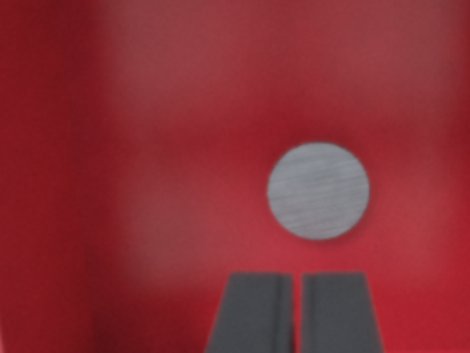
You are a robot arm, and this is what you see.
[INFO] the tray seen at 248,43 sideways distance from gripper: left by 1.1 centimeters
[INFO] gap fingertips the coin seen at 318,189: 4.8 centimeters
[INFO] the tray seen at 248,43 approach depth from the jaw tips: 5.5 centimeters
